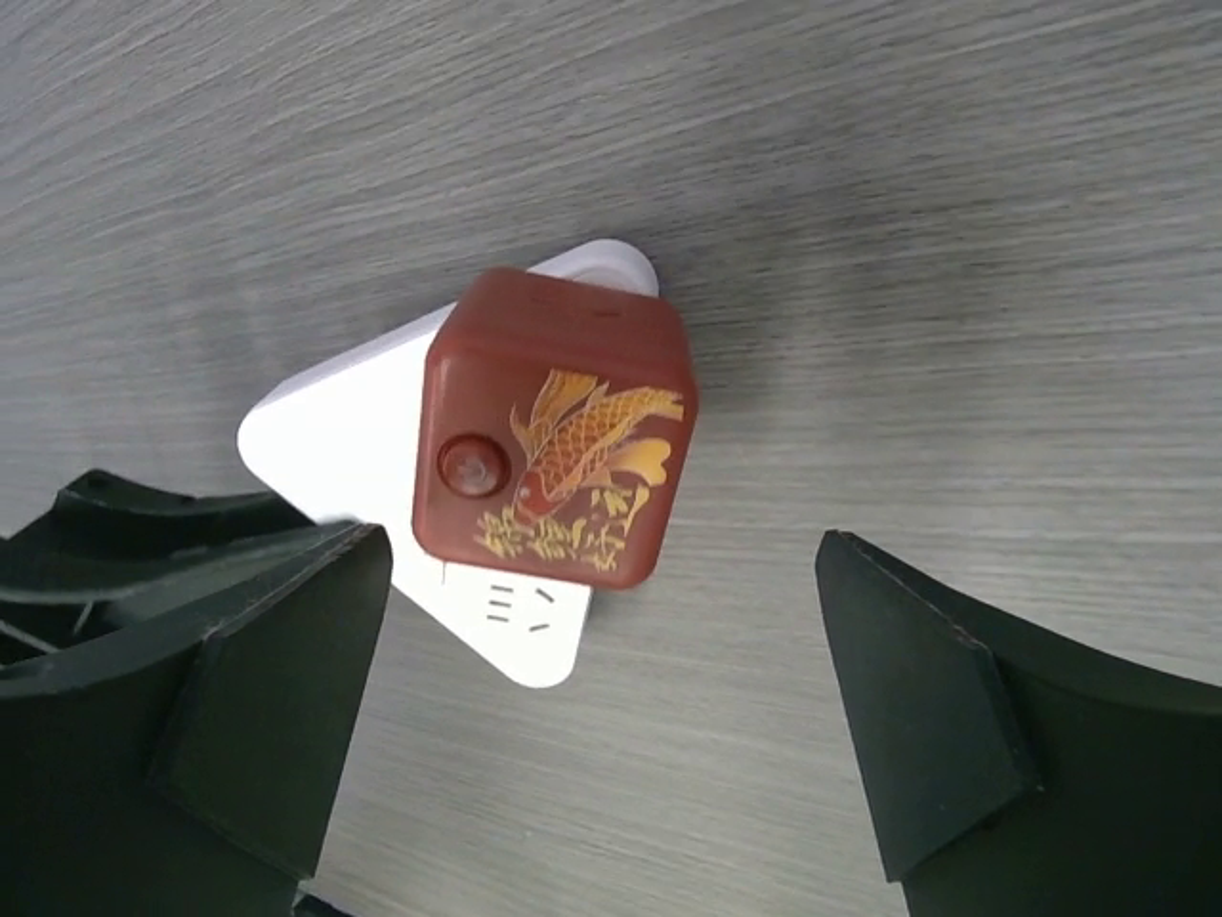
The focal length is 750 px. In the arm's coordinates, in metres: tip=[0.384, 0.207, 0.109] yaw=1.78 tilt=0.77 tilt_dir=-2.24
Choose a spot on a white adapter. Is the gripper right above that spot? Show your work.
White adapter: pixel (329, 440)
Spot straight below the gripper: (636, 524)
Error right in the picture ≈ -0.112 m
Error up in the picture ≈ -0.002 m
Picture right, in the arm's axes = (cos(yaw), sin(yaw)) = (cos(1.78), sin(1.78)) = (-0.208, 0.978)
Picture up, in the arm's axes = (-sin(yaw), cos(yaw)) = (-0.978, -0.208)
Move = error right · picture right + error up · picture up = -0.112 · (-0.208, 0.978) + (-0.002) · (-0.978, -0.208) = (0.025, -0.109) m
New position = tip + move = (0.384, 0.207) + (0.025, -0.109) = (0.409, 0.098) m
Length of the move = √(0.025² + (-0.109)²) = 0.112 m
Lined up (within 0.02 m)? 0.112 ≥ 0.02, so no
